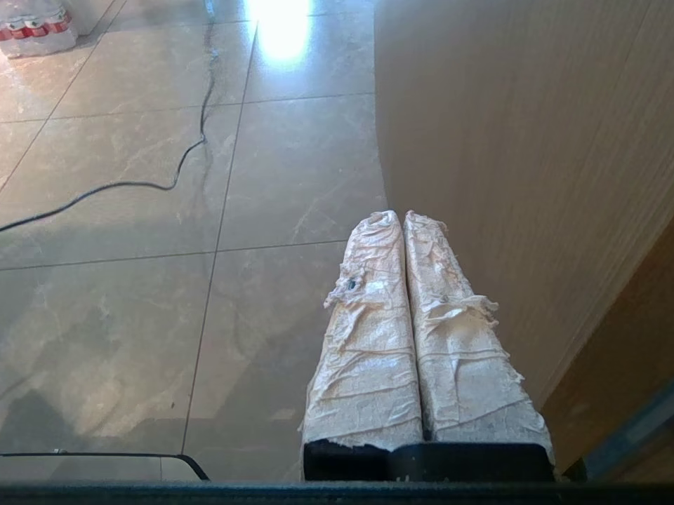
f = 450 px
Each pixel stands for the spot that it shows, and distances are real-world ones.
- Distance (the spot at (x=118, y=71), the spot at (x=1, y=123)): 0.40 m
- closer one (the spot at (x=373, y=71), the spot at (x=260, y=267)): The spot at (x=260, y=267)
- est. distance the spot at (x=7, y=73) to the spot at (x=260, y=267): 1.39 m
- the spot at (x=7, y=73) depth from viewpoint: 1.67 m
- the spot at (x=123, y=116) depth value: 1.43 m
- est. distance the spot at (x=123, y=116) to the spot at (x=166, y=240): 0.59 m
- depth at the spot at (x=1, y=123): 1.46 m
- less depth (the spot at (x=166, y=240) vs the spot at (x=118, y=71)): The spot at (x=166, y=240)
